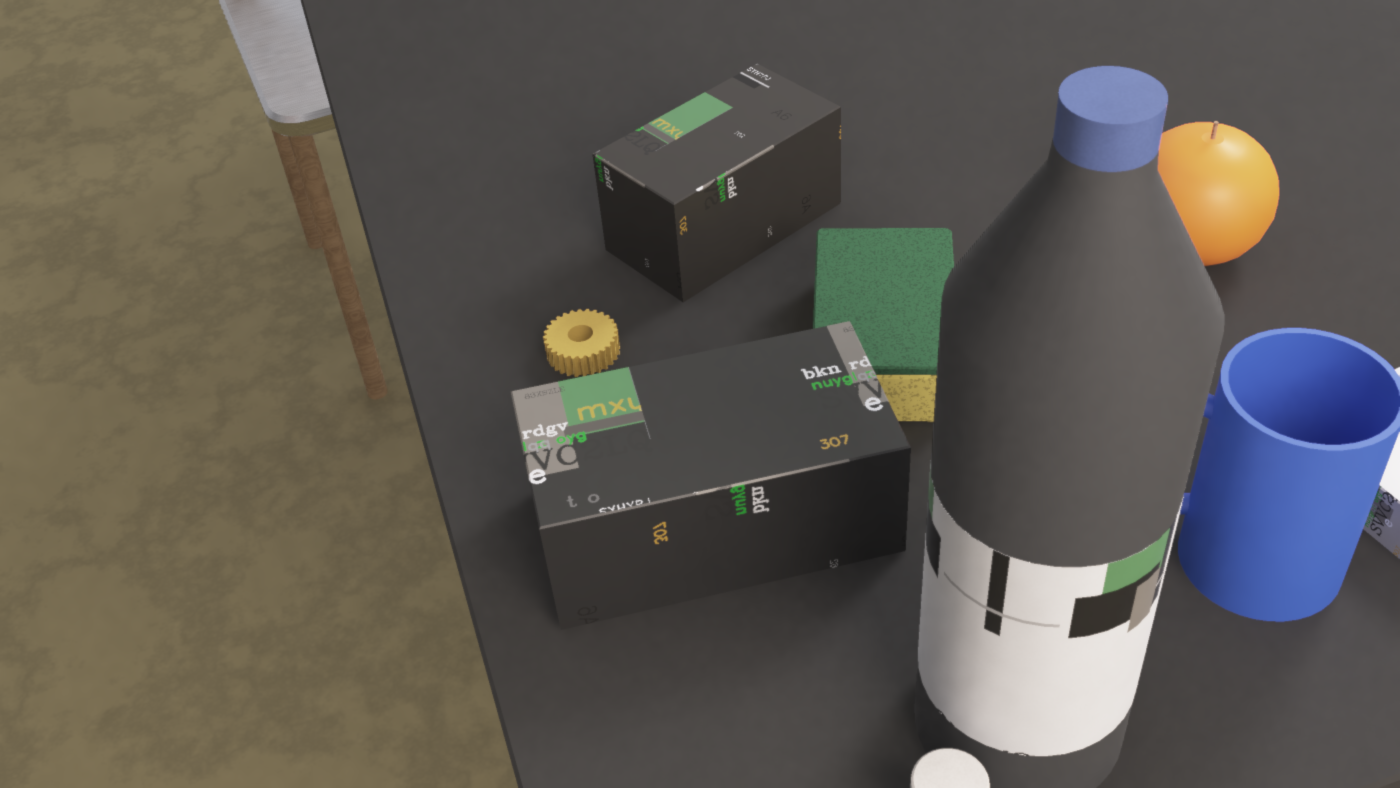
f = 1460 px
what is distance between the sponge seen at column 888, row 304 and the gear seen at column 581, row 342
A) 0.301 m
B) 0.168 m
C) 0.094 m
D) 0.053 m
=> B
what is distance between the spot at pixel column 468, row 422 and the box seen at column 719, row 180
A) 0.343 m
B) 0.191 m
=> B
what is distance between the bottle seen at column 1062, row 446 and the spot at pixel column 1269, row 500
A) 0.377 m
B) 1.309 m
C) 0.202 m
D) 0.702 m
=> C
what is distance between the spot at pixel column 1057, row 744 and the spot at pixel column 1094, row 600
A) 0.274 m
B) 0.188 m
C) 0.129 m
D) 0.089 m
=> D
